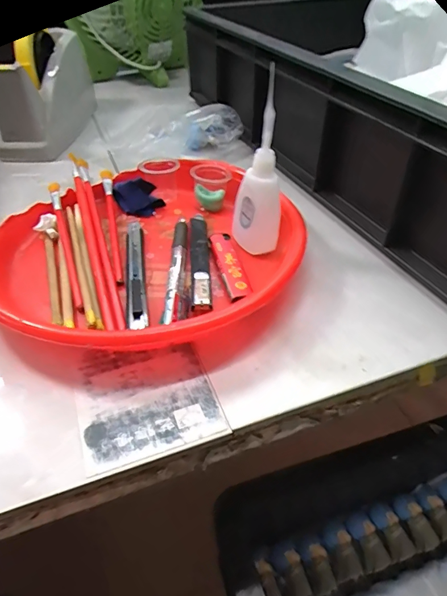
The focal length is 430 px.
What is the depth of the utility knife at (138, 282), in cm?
33.7
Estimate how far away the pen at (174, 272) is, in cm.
33.2
